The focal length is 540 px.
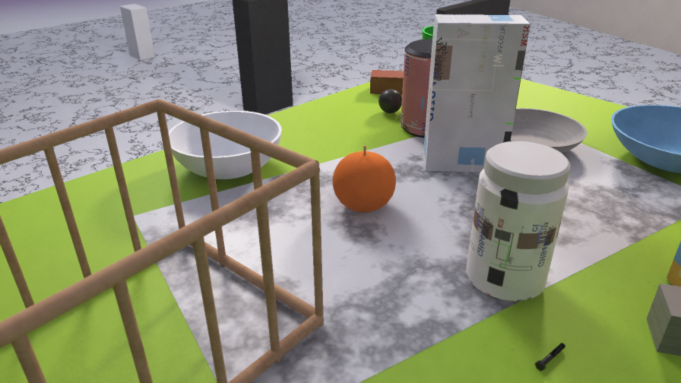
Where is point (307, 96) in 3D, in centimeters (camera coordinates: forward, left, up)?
(293.7, 18.0, 52.0)

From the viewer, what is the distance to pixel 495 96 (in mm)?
568

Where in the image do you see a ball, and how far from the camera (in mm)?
[390,101], 746 mm

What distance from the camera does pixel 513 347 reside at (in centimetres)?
38.7

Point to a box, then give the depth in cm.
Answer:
(472, 88), 56.5 cm

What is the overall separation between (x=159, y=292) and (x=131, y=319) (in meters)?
0.185

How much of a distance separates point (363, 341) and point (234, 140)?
0.172m

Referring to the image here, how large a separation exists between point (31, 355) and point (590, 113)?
74.5 centimetres

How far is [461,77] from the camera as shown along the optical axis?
0.559 m

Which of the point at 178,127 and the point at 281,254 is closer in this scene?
the point at 281,254

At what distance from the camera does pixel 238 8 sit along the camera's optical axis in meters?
2.477

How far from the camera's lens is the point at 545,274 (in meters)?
0.419

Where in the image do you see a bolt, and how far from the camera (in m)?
(549,357), 0.373 m

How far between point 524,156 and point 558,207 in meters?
0.043

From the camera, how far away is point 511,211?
38.3 cm

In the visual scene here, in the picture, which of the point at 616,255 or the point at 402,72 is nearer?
the point at 616,255

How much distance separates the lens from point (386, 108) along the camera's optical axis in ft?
2.468

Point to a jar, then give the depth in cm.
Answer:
(517, 219), 38.5 cm

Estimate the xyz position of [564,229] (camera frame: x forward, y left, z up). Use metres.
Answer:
(0.516, -0.214, -0.036)

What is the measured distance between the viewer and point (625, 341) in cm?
39.2

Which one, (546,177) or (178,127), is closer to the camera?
(546,177)
